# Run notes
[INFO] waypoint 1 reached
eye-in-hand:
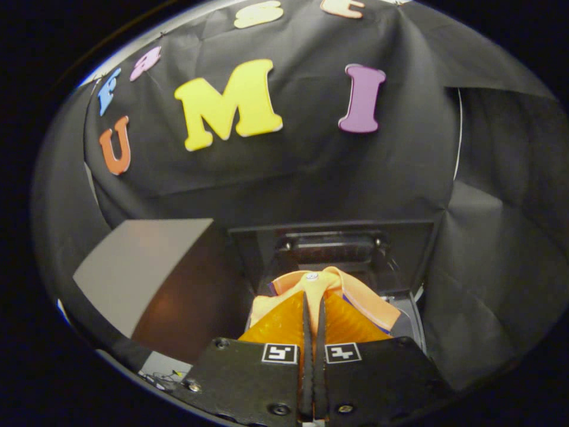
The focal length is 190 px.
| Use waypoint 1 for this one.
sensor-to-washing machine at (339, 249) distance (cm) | 29 |
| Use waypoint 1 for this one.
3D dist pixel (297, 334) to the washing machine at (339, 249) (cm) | 22 |
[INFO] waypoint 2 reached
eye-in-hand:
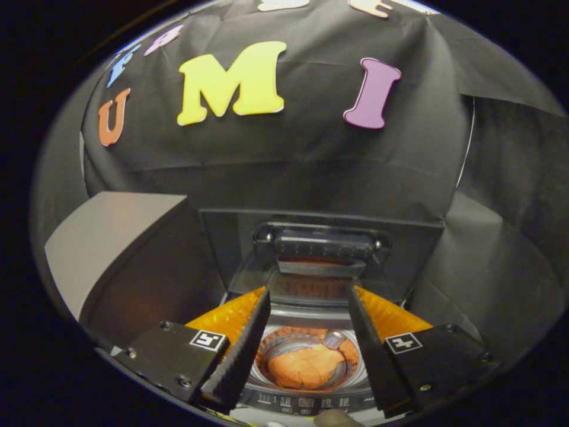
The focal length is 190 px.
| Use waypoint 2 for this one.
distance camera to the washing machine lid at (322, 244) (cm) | 23 |
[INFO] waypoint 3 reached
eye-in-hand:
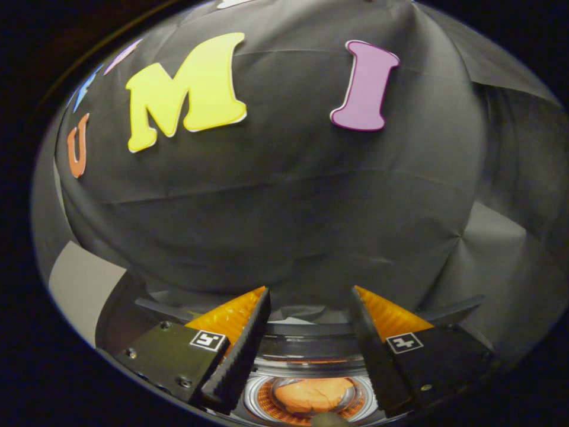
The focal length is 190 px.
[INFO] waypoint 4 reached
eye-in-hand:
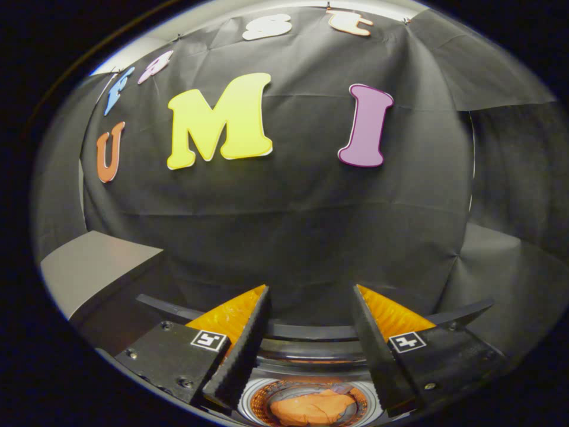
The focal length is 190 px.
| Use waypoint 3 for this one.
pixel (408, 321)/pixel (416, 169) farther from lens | pixel (416, 169) |
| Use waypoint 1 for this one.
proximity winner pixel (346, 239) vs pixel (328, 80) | pixel (346, 239) |
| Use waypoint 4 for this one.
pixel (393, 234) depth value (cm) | 50 |
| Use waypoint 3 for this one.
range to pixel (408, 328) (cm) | 7 |
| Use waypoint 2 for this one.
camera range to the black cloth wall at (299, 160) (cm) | 56 |
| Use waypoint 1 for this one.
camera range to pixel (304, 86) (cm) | 45 |
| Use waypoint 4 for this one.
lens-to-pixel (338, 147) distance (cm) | 47 |
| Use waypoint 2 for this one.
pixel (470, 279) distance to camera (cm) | 32 |
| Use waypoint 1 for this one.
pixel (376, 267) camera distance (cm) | 30 |
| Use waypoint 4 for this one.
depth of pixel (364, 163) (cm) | 47 |
